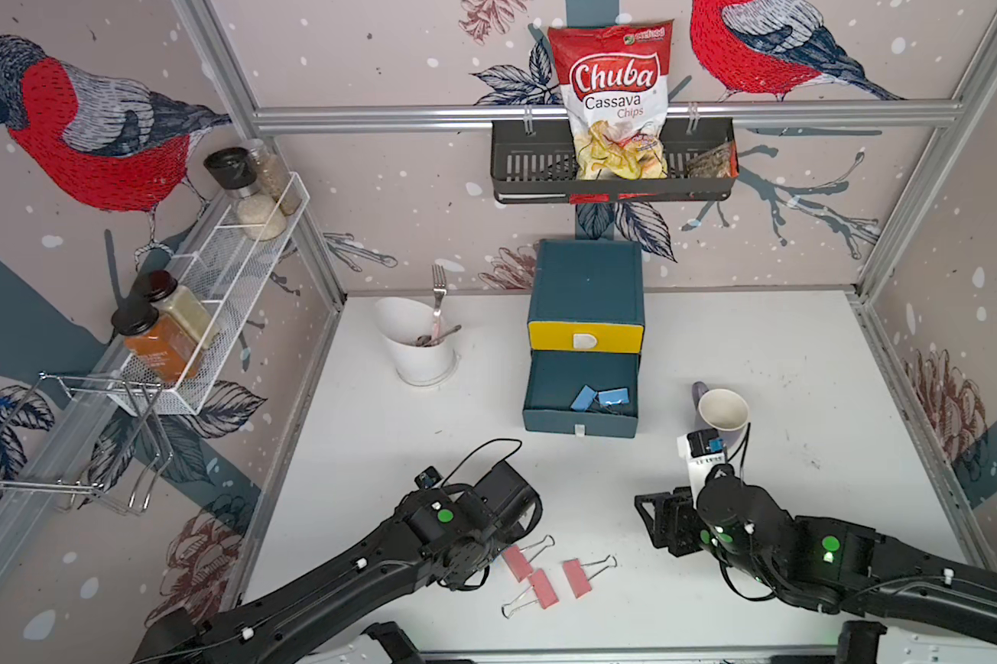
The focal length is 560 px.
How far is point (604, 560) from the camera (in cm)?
85.8
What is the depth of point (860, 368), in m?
1.11
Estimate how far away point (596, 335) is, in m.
0.89
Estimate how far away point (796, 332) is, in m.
1.17
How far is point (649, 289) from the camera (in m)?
1.26
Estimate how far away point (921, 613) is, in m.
0.49
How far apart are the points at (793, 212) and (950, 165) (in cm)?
27.5
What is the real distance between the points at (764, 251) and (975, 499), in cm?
60.3
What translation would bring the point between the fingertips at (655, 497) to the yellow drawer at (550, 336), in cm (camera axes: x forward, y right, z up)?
14.2, -14.9, 22.1
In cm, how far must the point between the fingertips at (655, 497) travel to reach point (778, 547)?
22.8
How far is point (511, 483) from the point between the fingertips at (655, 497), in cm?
22.9
